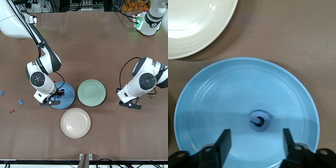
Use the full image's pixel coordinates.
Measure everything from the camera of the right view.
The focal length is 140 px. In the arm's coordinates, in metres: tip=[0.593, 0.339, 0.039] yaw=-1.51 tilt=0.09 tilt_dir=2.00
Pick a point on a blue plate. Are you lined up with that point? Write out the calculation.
Blue plate: at (216, 105)
Spot straight below the gripper: (260, 122)
Error right in the image ~ -0.063 m
Error up in the image ~ 0.026 m
Image right, in the arm's axes = (cos(yaw), sin(yaw)) = (cos(-1.51), sin(-1.51)) = (0.061, -0.998)
Image up, in the arm's axes = (-sin(yaw), cos(yaw)) = (0.998, 0.061)
Move = error right * image right + error up * image up = -0.063 * (0.061, -0.998) + 0.026 * (0.998, 0.061) = (0.022, 0.064) m
Target = tip + move = (0.593, 0.339) + (0.022, 0.064) = (0.615, 0.403) m
Length of the move = sqrt(0.022**2 + 0.064**2) = 0.068 m
Lined up (within 0.02 m)? 0.068 >= 0.02, so no
